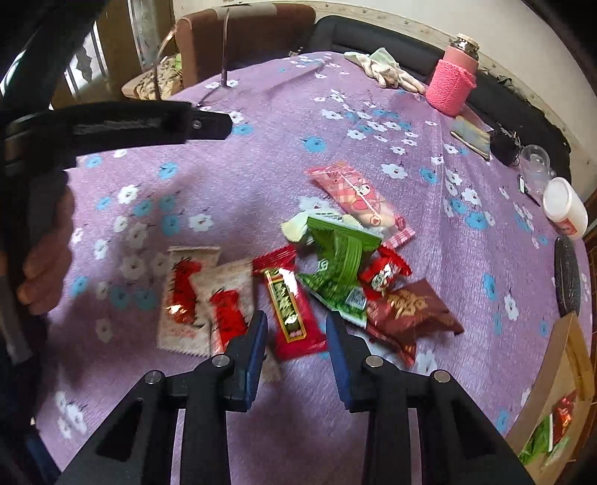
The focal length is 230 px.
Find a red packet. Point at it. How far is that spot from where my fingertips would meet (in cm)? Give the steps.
Where the fingertips would meet: pixel (296, 320), depth ≈ 12.9 cm
Red packet: pixel (299, 337), depth ≈ 12.8 cm
Forward = object depth − fingertip depth = 12.8 − 12.9 = -0.1 cm
Right of the fingertips ≈ 0.2 cm
Down from the fingertips ≈ 1.0 cm
Total distance = √(forward² + right² + down²) = √((-0.1)² + 0.2² + 1.0²) = 1.0 cm
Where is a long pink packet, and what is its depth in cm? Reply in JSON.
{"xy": [355, 194], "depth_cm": 16.8}
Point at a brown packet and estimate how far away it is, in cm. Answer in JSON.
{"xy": [411, 312], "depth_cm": 11.5}
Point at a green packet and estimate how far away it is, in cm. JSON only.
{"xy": [347, 299], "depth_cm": 13.4}
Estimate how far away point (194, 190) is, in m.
0.18
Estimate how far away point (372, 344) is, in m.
0.14
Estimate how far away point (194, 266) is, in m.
0.14
